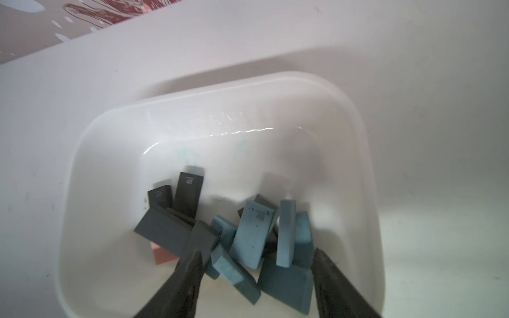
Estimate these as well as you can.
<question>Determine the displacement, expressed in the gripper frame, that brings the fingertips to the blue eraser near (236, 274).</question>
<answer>1.5 centimeters to the left, then 4.5 centimeters down, then 2.0 centimeters forward.</answer>
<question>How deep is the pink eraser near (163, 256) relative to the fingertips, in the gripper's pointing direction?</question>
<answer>5.4 centimeters.</answer>
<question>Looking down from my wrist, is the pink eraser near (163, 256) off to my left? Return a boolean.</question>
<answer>True</answer>
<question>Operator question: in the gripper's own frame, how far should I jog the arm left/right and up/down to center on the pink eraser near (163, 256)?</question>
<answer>9.3 centimeters to the left, then 7.4 centimeters down.</answer>
